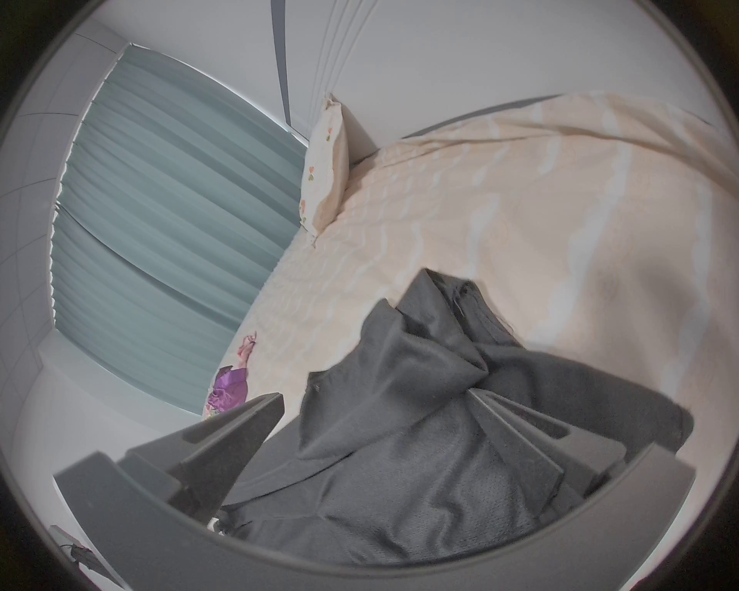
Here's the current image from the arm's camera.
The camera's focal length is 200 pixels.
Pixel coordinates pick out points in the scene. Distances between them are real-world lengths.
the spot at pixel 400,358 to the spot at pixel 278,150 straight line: 167.6 cm
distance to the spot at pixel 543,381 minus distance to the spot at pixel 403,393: -4.0 cm
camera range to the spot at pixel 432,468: 8.3 cm
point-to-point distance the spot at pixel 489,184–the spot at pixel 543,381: 20.0 cm
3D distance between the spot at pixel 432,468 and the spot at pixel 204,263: 185.4 cm
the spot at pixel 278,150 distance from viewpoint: 118.7 cm
